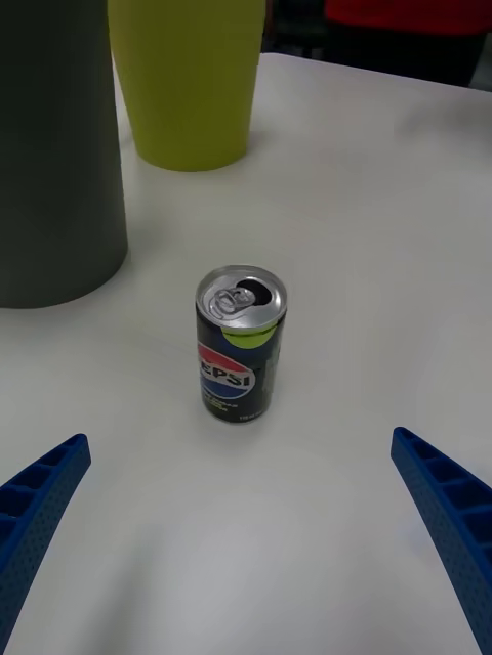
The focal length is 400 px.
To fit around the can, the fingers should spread 48 mm.
